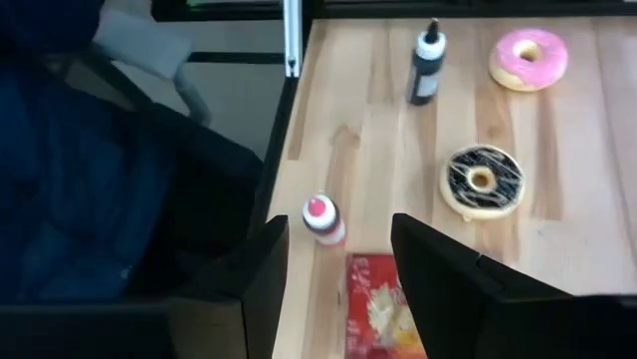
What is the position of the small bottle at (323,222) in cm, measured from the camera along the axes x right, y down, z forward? (0.6, 3.9, 27.9)
